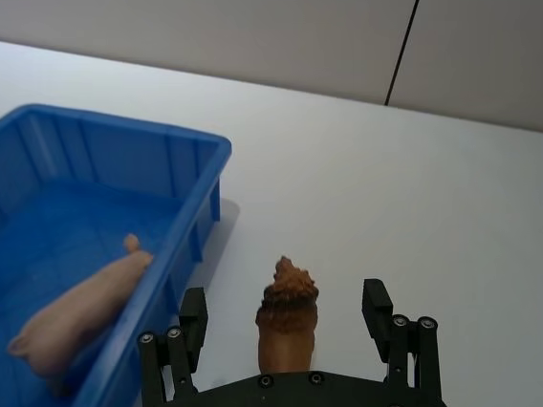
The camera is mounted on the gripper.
[request] For this image, determine the depth of point (350, 5). Give it in inches.
[reply] 17.5 inches
[request] For this image, determine the depth of point (122, 225). Give it in inches.
[reply] 12.3 inches
[request] For this image, determine the depth of the pig at (85, 308). Give it in inches.
[reply] 7.9 inches
[request] For this image, determine the depth of point (379, 340). Give it in inches.
[reply] 6.0 inches
[request] For this image, determine the depth of point (374, 318). Give it in inches.
[reply] 6.3 inches
[request] For this image, determine the depth of point (371, 107). Give it in inches.
[reply] 19.7 inches
